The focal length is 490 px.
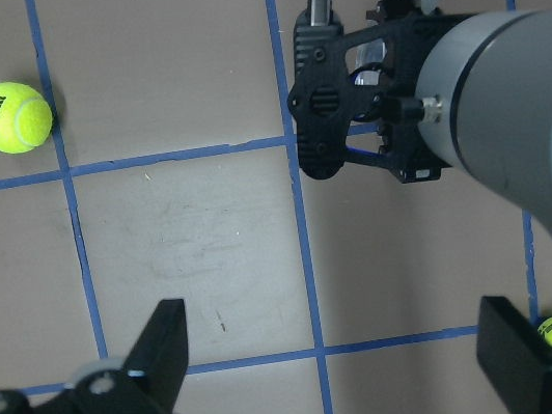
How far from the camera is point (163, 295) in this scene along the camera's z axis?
1.765 ft

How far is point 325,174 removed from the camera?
256 mm

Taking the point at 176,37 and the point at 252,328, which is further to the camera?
the point at 252,328

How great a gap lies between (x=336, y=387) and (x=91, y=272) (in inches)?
11.74

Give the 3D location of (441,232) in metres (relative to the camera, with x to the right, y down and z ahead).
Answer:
(0.177, 0.028, 0.514)

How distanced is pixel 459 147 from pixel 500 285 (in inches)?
15.78

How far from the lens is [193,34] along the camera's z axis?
48.9 centimetres

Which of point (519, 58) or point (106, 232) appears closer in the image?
point (519, 58)

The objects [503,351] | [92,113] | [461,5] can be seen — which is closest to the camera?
[503,351]

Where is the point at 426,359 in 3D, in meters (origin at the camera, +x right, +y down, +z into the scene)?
(0.168, 0.170, 0.539)

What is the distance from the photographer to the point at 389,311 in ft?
1.74

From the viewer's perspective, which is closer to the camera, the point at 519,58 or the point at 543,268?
the point at 519,58

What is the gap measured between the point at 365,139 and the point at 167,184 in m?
0.21

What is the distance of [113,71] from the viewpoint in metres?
0.50

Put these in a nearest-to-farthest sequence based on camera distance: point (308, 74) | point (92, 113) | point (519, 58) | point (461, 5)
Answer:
point (519, 58) < point (308, 74) < point (461, 5) < point (92, 113)

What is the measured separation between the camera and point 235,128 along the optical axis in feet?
1.65

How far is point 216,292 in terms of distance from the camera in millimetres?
535

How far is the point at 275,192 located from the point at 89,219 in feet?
0.66

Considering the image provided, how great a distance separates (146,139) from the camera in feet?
1.67

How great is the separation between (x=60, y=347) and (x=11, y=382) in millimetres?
72

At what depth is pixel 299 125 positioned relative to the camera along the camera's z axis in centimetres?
24.7

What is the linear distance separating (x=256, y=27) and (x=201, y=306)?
11.86 inches

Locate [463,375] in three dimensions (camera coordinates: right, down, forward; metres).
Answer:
(0.210, 0.188, 0.541)
